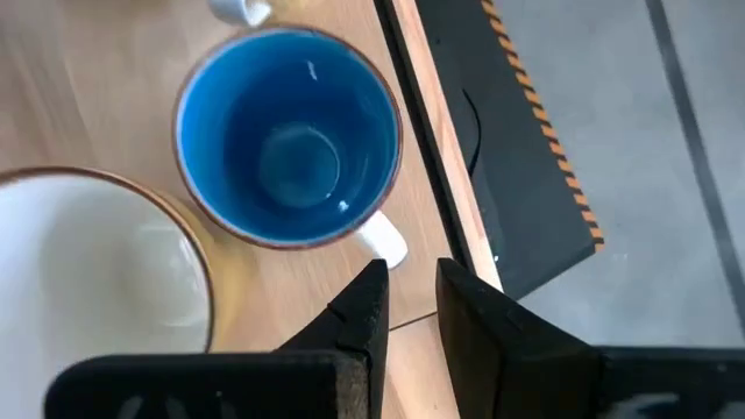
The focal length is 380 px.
how do i move the hand so it points straight at the blue-glazed round mug at [289, 134], left/right and up/down

Left 6.6 cm, then up 1.7 cm

Robot self-check: advance 10 cm in gripper direction; still short of the blue-glazed round mug at [289, 134]? (yes/no)

Yes

